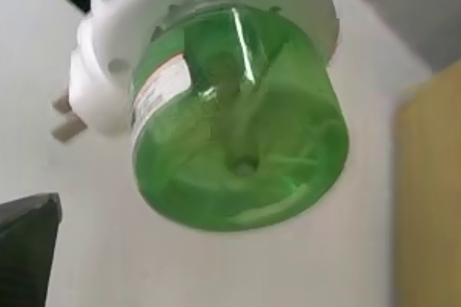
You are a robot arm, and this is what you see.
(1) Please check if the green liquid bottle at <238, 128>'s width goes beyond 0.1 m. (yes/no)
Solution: No.
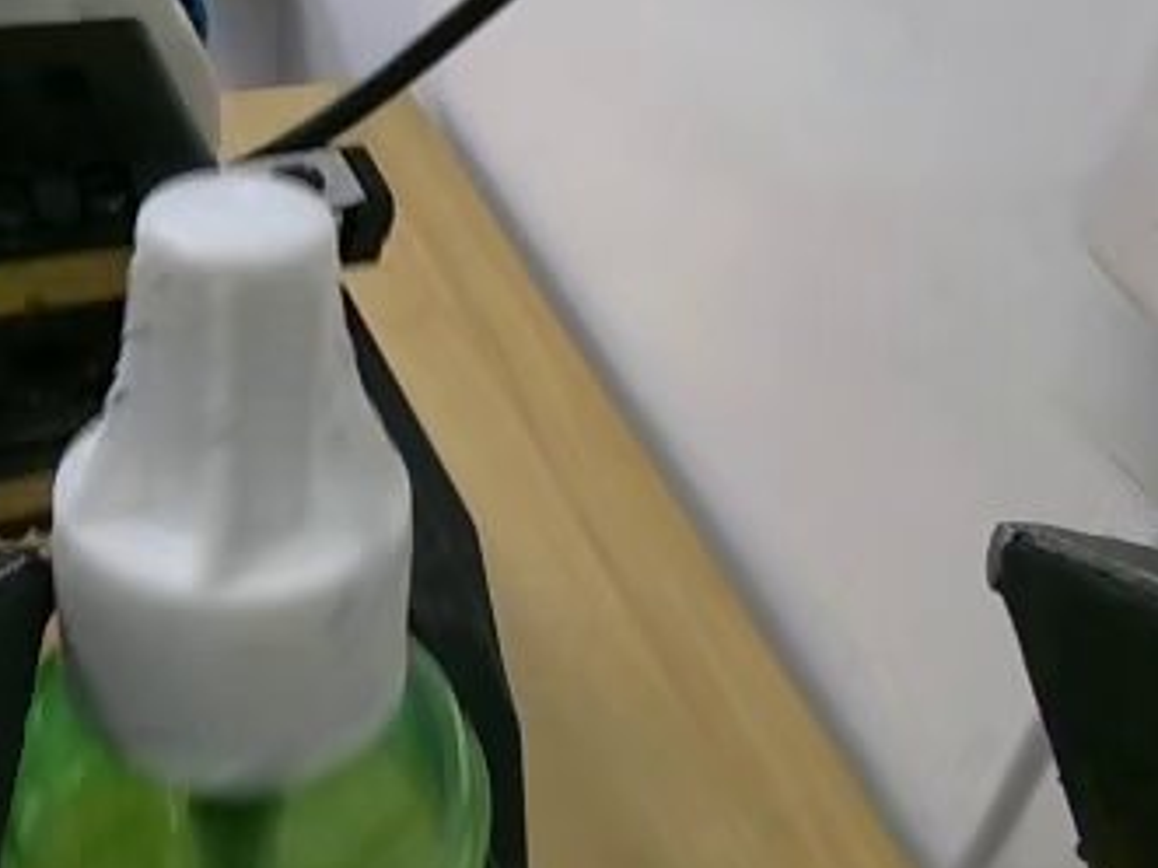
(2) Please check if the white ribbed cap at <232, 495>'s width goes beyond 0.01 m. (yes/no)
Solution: Yes.
